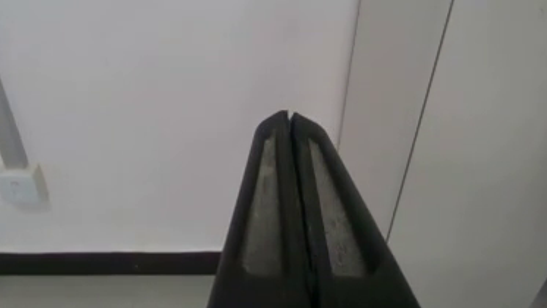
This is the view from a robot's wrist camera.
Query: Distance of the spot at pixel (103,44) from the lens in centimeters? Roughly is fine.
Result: approximately 58 centimeters
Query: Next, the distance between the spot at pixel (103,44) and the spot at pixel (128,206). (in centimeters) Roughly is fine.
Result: approximately 27 centimeters
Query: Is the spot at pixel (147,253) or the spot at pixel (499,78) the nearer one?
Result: the spot at pixel (499,78)
